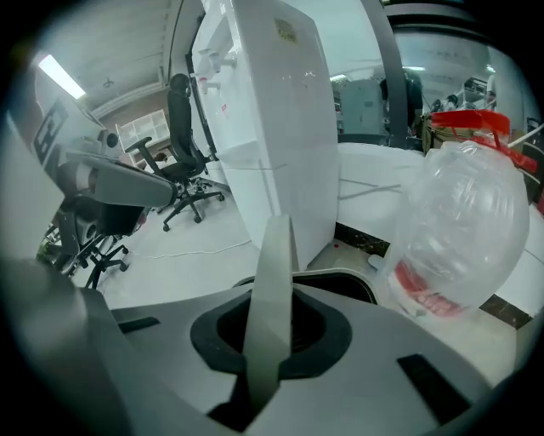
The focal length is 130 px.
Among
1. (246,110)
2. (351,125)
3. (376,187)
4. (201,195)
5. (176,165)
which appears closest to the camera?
(246,110)

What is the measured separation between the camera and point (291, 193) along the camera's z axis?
0.941 ft

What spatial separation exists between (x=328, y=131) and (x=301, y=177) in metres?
0.17

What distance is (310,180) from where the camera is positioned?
0.31 m

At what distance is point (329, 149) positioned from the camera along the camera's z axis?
1.067ft

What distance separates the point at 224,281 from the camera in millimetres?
513

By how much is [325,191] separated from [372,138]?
1.430ft

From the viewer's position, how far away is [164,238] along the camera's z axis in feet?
3.02

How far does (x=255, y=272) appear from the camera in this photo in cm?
53.1

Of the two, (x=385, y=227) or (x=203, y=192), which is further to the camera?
(x=203, y=192)

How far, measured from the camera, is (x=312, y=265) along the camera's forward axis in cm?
49.8

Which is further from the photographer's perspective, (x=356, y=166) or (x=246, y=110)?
(x=356, y=166)

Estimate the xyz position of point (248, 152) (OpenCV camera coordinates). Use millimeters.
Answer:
(-54, -134, 243)

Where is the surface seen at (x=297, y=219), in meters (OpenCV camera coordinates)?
(0.060, 0.002, 0.334)

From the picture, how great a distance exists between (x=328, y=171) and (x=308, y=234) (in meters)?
0.20

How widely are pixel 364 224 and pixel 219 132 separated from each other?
606 millimetres

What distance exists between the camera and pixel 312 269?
0.48 metres
